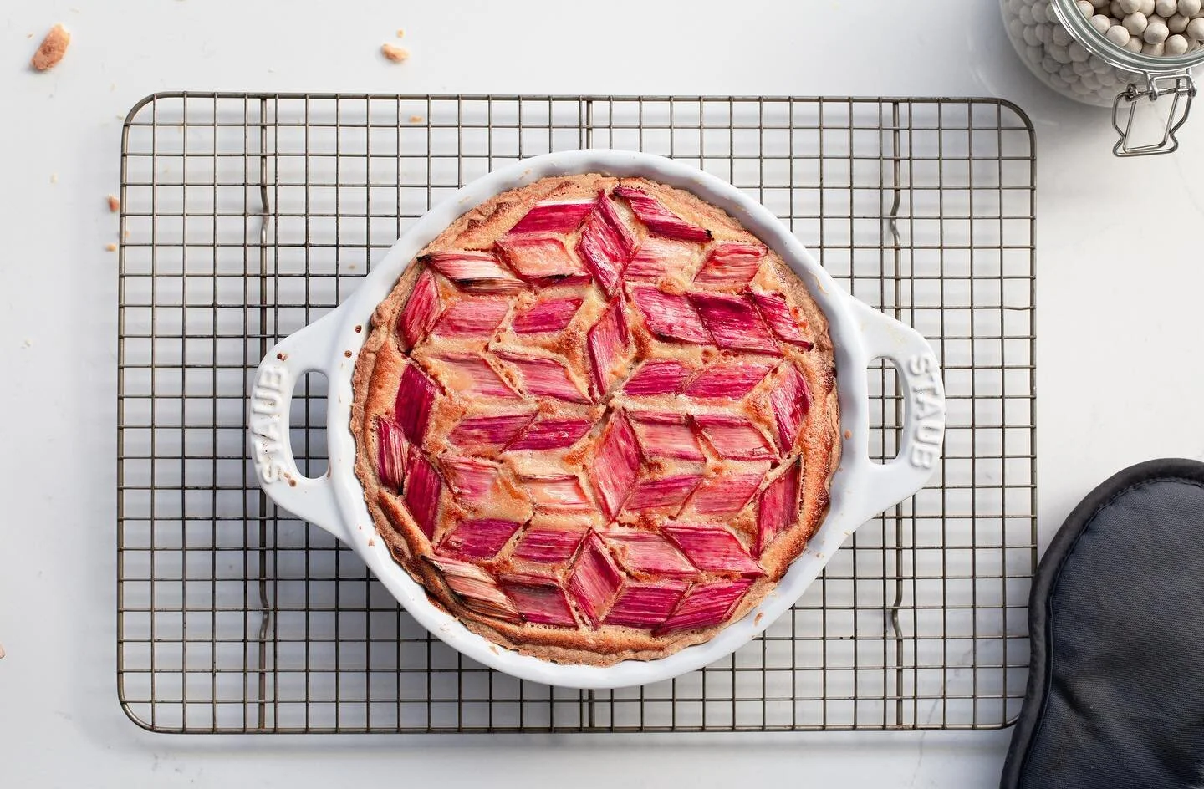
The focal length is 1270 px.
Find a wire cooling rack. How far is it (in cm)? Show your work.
Position in the image: (334, 216)
Opposite edges: (124, 411), (1034, 404)
Span in the image = √((1034 - 124)² + (411 - 404)²) = 910 px
Real span ≈ 45.8 cm
Depth = focal length · real span / span in the image = 1270 · 45.8 / 910 = 63.9 cm
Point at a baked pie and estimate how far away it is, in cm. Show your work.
Position in the image: (597, 419)
Opposite edges: (528, 651), (662, 185)
Span in the image = √((662 - 528)² + (651 - 185)²) = 485 px
Real span ≈ 21.3 cm
Depth = focal length · real span / span in the image = 1270 · 21.3 / 485 = 55.8 cm
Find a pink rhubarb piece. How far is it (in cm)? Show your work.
Position in the image: (594, 580)
Opposite edges: (593, 624), (596, 534)
Span in the image = √((596 - 593)² + (624 - 534)²) = 90 px
Real span ≈ 4.0 cm
Depth = focal length · real span / span in the image = 1270 · 4.0 / 90 = 56.4 cm
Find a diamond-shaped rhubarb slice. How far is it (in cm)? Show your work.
Position in the image: (615, 465)
Opposite edges: (609, 517), (621, 414)
Span in the image = √((621 - 609)² + (517 - 414)²) = 104 px
Real span ≈ 4.5 cm
Depth = focal length · real span / span in the image = 1270 · 4.5 / 104 = 55.0 cm
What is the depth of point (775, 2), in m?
0.648
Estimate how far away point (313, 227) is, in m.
0.641
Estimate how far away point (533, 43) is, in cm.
64.6
